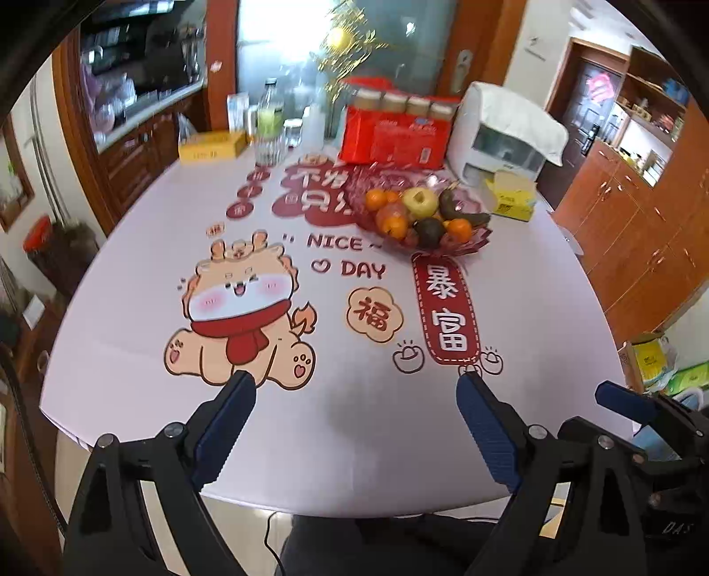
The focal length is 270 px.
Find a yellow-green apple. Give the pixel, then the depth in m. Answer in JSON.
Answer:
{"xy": [420, 202], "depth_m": 0.479}

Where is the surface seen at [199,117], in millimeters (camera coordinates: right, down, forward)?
(-1217, -1455, 1539)

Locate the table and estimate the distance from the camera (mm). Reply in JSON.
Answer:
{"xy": [132, 354], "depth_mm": 286}

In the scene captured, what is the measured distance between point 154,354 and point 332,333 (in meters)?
0.25

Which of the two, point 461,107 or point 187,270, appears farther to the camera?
point 461,107

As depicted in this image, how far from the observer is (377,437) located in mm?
283

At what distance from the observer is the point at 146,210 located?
458mm

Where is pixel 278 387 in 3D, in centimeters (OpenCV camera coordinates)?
(-8.8, 10.2, 30.2)

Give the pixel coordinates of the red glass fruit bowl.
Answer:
(469, 246)

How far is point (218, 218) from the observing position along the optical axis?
18.04 inches

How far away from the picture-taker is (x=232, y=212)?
18.59 inches

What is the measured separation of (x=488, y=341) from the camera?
0.38m

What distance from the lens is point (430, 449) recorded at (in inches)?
11.01

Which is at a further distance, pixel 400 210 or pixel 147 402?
pixel 400 210

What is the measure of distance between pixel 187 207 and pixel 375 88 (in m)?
0.50

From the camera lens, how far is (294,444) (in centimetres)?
26.7

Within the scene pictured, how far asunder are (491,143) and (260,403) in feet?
2.42

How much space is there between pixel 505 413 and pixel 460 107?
2.620 ft

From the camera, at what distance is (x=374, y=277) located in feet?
1.37

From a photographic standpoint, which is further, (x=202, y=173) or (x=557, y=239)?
(x=557, y=239)
